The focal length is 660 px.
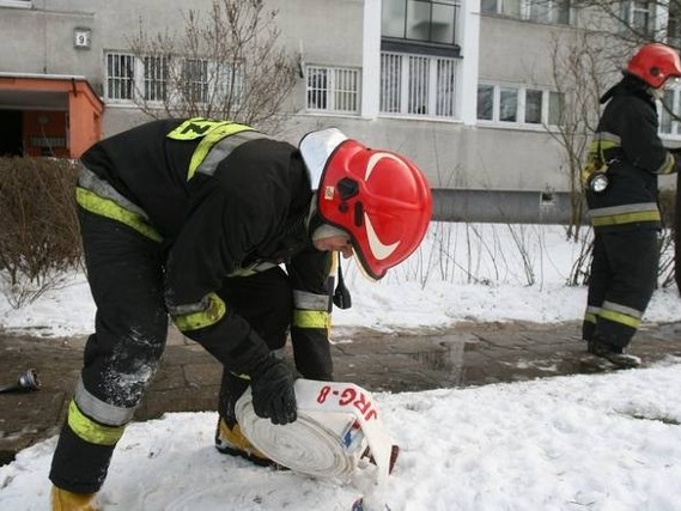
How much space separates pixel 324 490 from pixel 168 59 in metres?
6.57

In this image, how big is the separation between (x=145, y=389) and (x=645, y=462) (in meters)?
1.89

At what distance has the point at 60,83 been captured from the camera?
37.0ft

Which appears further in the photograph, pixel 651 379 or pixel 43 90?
pixel 43 90

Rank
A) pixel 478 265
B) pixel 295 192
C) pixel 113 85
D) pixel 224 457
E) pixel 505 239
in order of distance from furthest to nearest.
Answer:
pixel 113 85
pixel 505 239
pixel 478 265
pixel 224 457
pixel 295 192

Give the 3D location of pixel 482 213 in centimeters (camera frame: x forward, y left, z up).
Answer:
(1592, -342, 101)

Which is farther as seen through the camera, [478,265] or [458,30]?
[458,30]

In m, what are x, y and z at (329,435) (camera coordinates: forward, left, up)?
(2.25, 0.04, -0.61)

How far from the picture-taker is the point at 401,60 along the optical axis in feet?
50.3

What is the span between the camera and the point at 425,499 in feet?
7.76

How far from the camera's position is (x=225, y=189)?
1.95 m

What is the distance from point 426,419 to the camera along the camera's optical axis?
3.14 m

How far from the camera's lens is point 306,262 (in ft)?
8.86

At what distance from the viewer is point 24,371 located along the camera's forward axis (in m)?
3.74

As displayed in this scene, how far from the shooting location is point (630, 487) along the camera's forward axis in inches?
92.4

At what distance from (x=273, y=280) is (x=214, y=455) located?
0.80 m

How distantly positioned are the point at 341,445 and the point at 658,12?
59.9 ft

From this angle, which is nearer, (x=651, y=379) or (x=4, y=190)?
(x=651, y=379)

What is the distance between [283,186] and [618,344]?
3237mm

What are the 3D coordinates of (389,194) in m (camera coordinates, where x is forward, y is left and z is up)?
(2.05, -0.15, 0.19)

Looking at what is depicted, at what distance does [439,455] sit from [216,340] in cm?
113

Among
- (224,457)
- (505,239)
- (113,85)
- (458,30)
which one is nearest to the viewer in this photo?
(224,457)

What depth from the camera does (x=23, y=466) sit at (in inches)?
104
